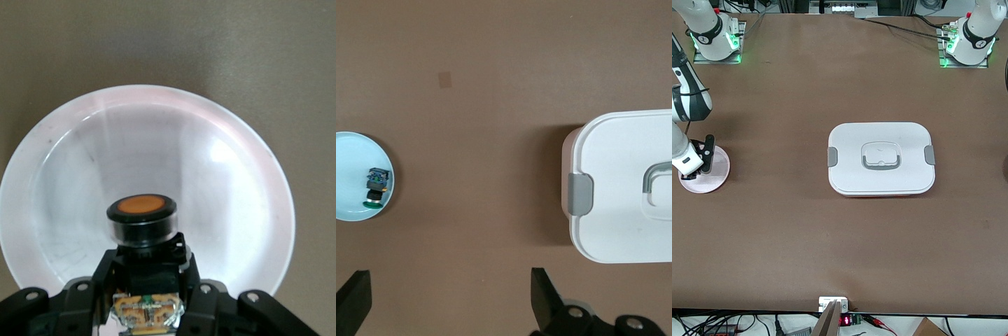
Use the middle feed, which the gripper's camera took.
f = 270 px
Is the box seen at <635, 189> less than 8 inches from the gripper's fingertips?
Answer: No.
